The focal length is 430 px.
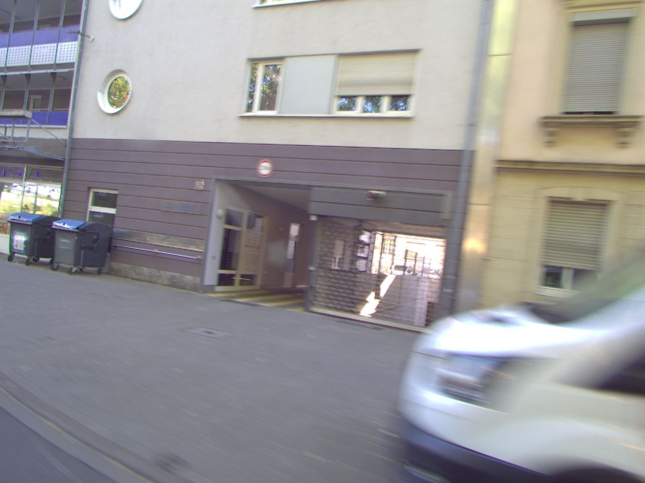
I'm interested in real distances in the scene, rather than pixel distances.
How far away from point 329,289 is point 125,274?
5.95 m

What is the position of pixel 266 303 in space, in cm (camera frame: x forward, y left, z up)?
(1112, 147, -156)

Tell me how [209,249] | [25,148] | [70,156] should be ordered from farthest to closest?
[25,148], [70,156], [209,249]

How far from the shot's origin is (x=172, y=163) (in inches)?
471

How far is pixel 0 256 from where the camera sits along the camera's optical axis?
14145 millimetres

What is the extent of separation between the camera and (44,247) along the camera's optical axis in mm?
12559

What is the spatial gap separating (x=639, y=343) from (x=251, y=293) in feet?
38.6

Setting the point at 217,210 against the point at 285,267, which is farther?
the point at 285,267

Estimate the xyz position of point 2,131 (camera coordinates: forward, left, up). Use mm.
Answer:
(14952, 10968, 3617)

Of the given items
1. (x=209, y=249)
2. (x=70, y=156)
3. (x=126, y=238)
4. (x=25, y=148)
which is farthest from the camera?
(x=25, y=148)

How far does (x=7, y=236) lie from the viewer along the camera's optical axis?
48.1 ft

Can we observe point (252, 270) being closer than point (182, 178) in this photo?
No

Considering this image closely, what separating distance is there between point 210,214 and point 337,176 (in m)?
3.64

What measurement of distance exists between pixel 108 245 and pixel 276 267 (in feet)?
17.3

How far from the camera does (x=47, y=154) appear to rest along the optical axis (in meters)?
13.0

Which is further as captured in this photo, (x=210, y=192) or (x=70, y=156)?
(x=70, y=156)

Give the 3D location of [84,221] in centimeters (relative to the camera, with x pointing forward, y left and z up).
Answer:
(1312, 723, 58)

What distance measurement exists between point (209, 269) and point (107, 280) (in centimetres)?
283

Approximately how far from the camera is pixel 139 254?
12.2 metres

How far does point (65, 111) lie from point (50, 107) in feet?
1.99

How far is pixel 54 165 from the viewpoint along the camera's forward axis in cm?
1378

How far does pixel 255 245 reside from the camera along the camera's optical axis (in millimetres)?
13638

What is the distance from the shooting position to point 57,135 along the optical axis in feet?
45.3
